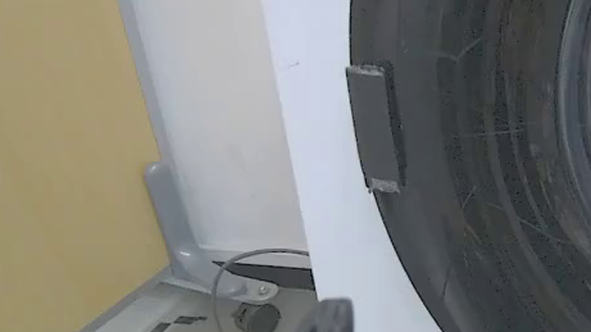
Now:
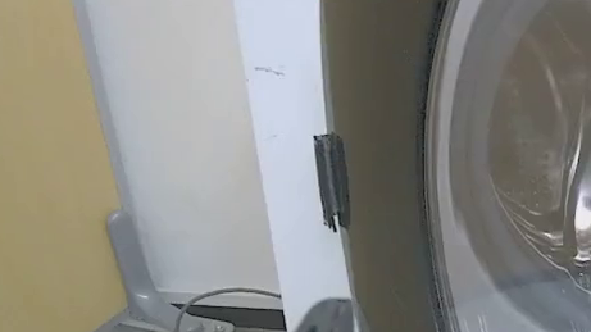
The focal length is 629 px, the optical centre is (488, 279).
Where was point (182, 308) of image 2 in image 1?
[224, 267]
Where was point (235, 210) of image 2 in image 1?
[276, 163]
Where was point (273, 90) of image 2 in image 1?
[293, 1]
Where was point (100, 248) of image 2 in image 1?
[137, 203]
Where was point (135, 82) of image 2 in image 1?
[167, 22]
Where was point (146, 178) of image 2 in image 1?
[184, 128]
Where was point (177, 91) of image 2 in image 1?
[212, 31]
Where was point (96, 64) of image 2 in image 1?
[127, 3]
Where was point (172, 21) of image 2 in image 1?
out of view
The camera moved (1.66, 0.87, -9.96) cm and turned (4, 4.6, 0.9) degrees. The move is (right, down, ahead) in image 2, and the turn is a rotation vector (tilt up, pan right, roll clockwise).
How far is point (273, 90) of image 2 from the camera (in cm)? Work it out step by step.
Same point in image 1: (293, 1)
Lens distortion: small
With the camera's turn undone = (293, 1) rotated by (-4, -4.6, -0.9) degrees = (238, 48)
Shift in y = 48 - 90 = -42 px
Pixels from centre = 48 - 279 = -231 px
Depth = (focal length * move down - pixels from centre * move ahead) / shift = (629 * 0.87 - (-231) * (-9.96)) / (-42) = (547.23 - 2300.76) / (-42) = -1753.53 / (-42) = 41.8 cm
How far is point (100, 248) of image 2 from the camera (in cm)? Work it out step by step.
Same point in image 1: (137, 203)
Lens distortion: small
With the camera's turn undone = (137, 203) rotated by (-4, -4.6, -0.9) degrees = (69, 251)
Shift in x = 69 - 100 = -31 px
Pixels from centre = 69 - 488 = -419 px
Depth = (focal length * move right - pixels from centre * move ahead) / shift = (629 * 1.66 - (-419) * (-9.96)) / (-31) = (1044.14 - 4173.24) / (-31) = -3129.1 / (-31) = 100.9 cm
